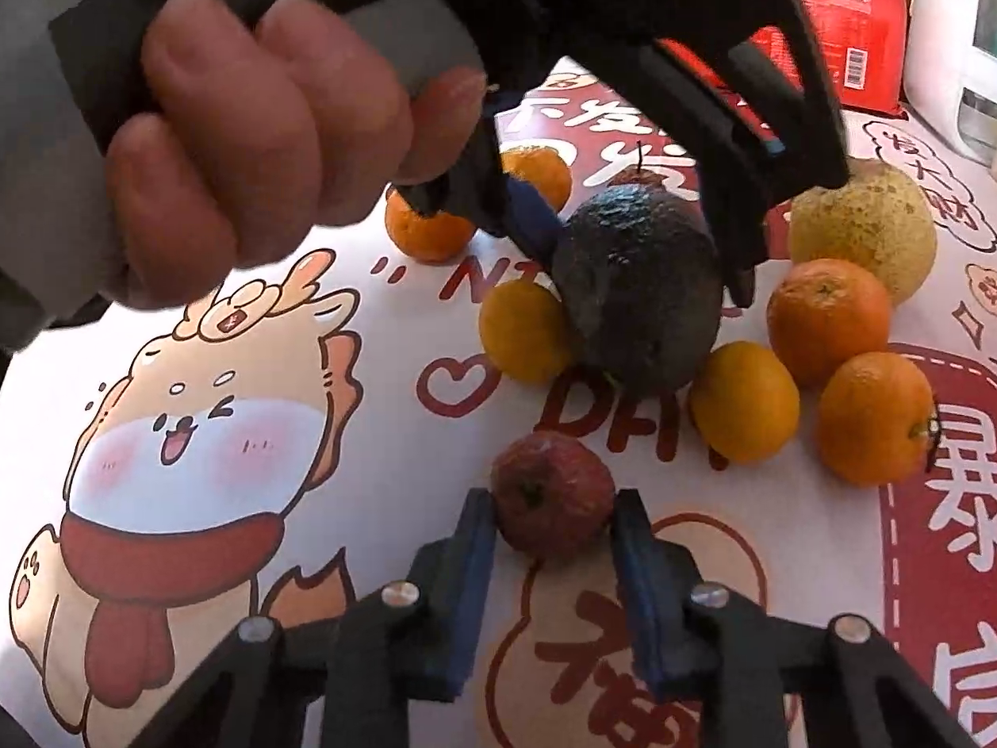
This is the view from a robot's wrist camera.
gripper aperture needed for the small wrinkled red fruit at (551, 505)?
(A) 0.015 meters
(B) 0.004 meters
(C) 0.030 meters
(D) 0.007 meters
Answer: (C) 0.030 meters
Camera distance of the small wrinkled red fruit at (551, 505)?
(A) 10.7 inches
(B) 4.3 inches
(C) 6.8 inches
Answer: (B) 4.3 inches
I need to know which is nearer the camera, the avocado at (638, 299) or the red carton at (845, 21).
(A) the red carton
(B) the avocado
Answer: (B) the avocado
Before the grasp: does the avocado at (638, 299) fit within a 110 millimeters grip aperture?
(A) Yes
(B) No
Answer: (A) Yes
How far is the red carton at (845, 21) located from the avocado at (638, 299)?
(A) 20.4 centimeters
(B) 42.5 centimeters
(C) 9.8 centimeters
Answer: (B) 42.5 centimeters
